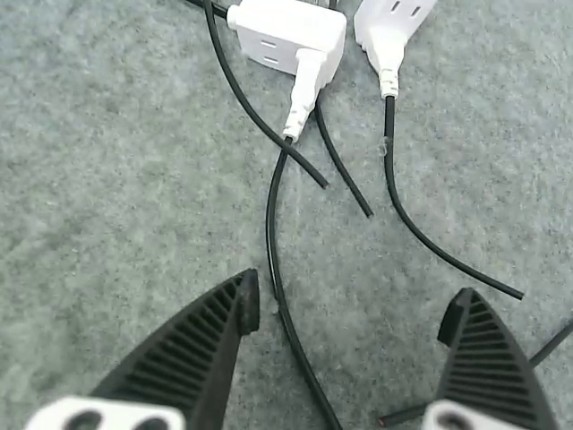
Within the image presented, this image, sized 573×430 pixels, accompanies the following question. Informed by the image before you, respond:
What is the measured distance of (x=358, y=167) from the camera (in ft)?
0.650

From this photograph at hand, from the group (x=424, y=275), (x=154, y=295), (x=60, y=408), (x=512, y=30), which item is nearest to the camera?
(x=60, y=408)

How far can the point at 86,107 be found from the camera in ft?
0.557

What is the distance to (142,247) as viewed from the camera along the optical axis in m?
0.158

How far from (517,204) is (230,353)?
184 millimetres

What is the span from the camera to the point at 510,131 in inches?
9.35

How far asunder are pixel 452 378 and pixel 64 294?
0.428 feet

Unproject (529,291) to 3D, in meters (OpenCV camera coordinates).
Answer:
(0.118, 0.038, 0.203)

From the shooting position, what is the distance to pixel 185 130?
7.04 inches

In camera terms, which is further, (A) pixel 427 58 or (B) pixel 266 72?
(A) pixel 427 58

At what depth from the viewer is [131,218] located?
0.527 feet

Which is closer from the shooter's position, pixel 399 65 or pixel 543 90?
pixel 399 65

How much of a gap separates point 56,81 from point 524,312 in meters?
0.237

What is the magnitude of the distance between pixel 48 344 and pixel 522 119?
26.5cm

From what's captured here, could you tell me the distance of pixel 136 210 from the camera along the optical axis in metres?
0.162

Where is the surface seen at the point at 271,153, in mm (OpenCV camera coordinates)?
(-10, -28, 187)

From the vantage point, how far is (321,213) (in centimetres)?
18.4
